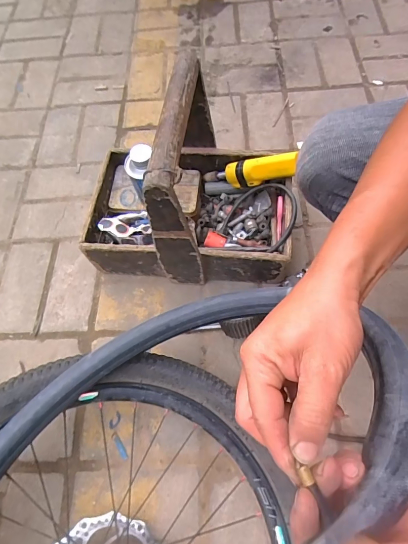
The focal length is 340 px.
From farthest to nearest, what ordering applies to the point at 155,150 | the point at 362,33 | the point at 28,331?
the point at 362,33 → the point at 28,331 → the point at 155,150

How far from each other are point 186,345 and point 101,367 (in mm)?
171

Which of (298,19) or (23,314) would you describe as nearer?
(23,314)

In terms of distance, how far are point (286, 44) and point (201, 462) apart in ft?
3.216

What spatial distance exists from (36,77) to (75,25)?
21.2cm

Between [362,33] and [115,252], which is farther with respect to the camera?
[362,33]

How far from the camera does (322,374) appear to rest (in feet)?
0.654

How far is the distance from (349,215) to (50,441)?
1.797ft

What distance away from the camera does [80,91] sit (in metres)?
0.869

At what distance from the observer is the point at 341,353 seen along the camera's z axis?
203 mm

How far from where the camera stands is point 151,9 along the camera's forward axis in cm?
99.9

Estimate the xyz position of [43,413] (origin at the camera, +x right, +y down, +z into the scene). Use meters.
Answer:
(-0.195, 0.173, 0.421)

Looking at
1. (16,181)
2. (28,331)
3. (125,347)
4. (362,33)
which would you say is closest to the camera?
(125,347)

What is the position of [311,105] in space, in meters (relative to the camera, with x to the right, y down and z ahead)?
(0.257, -0.395, 0.792)

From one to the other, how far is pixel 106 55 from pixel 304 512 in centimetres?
107.2

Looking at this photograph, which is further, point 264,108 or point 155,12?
point 155,12

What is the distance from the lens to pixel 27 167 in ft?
2.564

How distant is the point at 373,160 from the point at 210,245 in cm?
35.3

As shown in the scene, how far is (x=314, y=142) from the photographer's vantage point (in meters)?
0.390

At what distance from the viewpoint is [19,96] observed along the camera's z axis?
0.880 meters

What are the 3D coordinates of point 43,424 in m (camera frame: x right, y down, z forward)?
(-0.197, 0.187, 0.425)

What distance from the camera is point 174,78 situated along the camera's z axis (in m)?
0.443

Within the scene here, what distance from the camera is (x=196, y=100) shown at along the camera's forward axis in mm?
532
